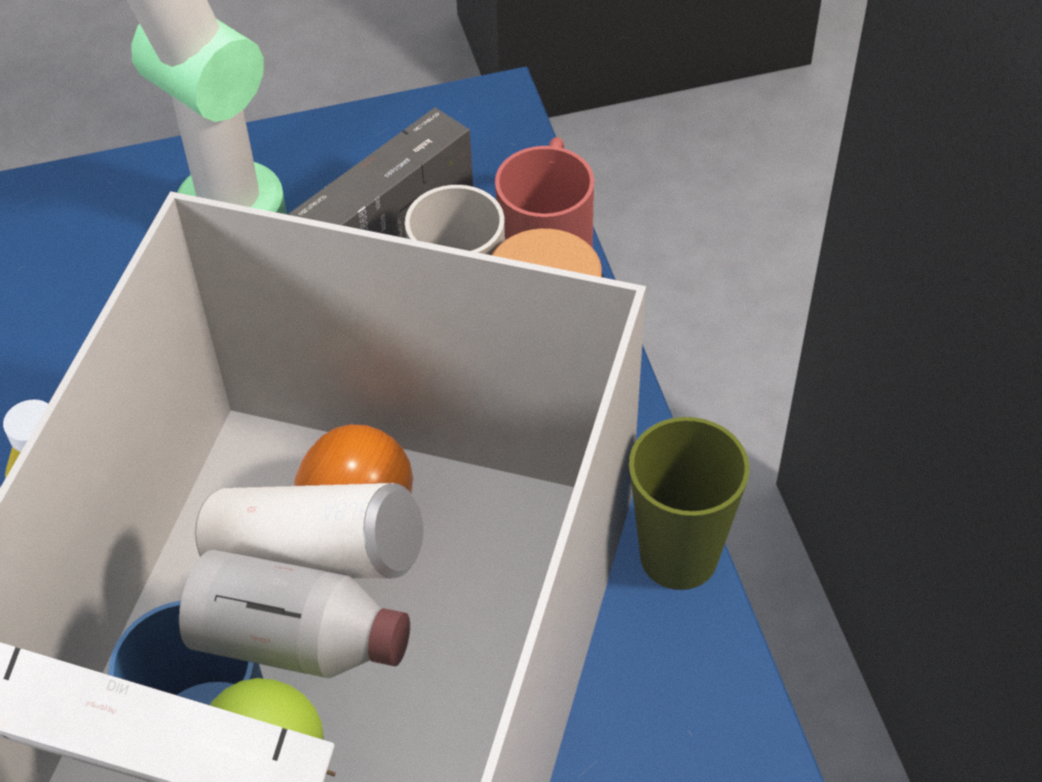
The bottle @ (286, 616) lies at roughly 882 millimetres from the camera.
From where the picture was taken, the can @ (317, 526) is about 906 millimetres away.
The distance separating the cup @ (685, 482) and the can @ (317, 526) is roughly 277 millimetres.
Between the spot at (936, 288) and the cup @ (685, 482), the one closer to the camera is the cup @ (685, 482).
